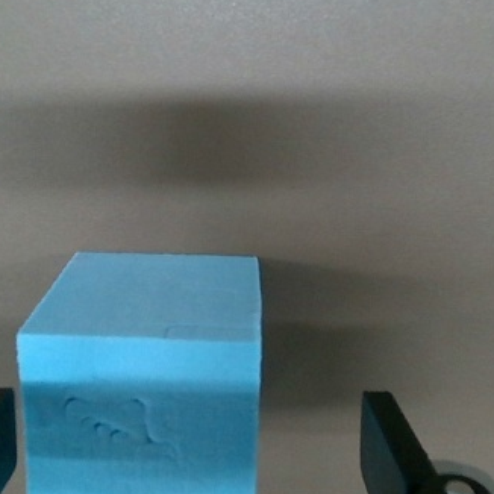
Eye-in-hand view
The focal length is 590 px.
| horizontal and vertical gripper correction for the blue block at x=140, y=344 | left by 0 inches; up by 1 inch |
